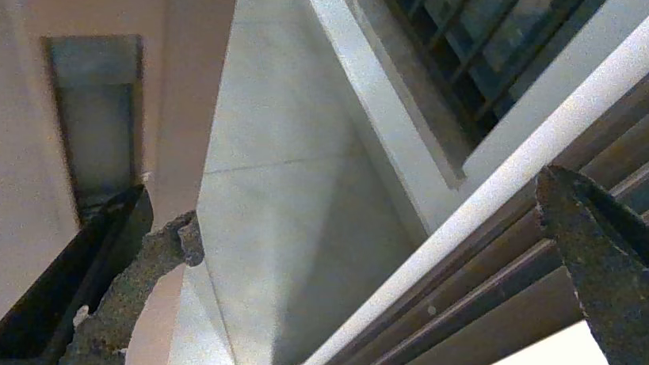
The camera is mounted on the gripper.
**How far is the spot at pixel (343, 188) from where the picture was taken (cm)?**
around 150.6 centimeters

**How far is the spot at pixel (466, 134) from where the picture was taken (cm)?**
around 137.6 centimeters

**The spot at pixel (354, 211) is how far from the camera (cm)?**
around 148.1 centimeters

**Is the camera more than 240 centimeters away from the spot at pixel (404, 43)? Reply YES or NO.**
NO

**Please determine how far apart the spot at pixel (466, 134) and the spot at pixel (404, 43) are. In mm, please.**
around 324 millimeters

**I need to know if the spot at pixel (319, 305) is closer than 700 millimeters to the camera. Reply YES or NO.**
NO

